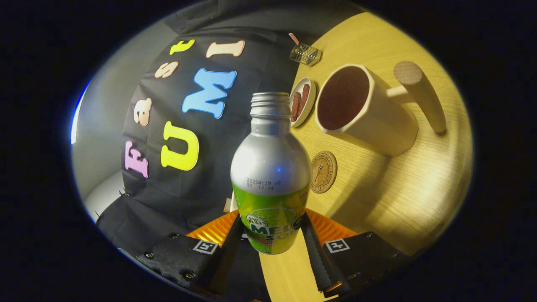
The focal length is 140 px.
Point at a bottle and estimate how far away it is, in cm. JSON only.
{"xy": [270, 167], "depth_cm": 8.5}
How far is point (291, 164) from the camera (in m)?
0.088
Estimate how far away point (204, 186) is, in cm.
73.3
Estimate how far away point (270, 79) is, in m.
0.667
